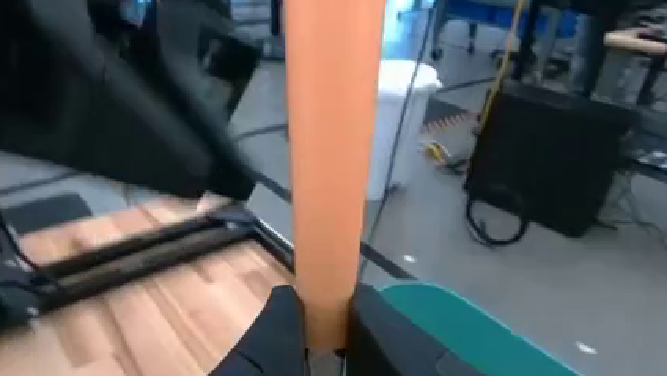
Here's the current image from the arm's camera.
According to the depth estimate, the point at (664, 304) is 2.09 m from the camera.
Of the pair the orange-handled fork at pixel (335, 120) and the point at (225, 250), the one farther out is the point at (225, 250).
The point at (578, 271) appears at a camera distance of 2.23 m.
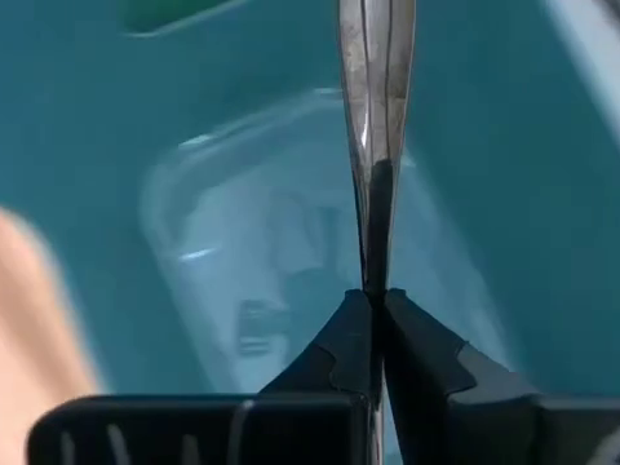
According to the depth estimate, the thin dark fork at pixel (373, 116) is 0.09 m from the camera.
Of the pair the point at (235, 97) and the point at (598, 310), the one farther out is the point at (235, 97).
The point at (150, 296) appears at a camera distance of 0.21 m.
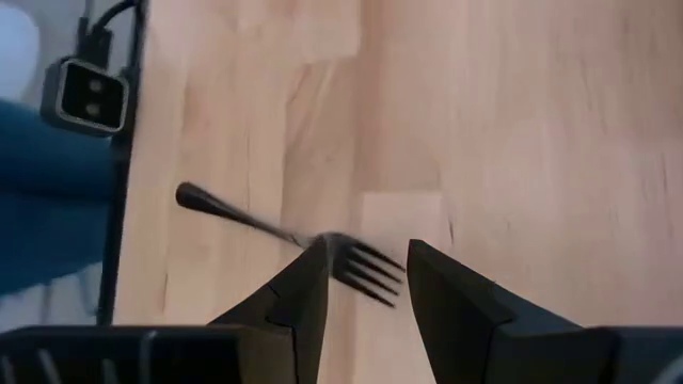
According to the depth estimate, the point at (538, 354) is 0.05 m from the camera.
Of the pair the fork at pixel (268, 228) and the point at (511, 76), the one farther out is the fork at pixel (268, 228).
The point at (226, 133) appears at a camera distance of 0.23 m.
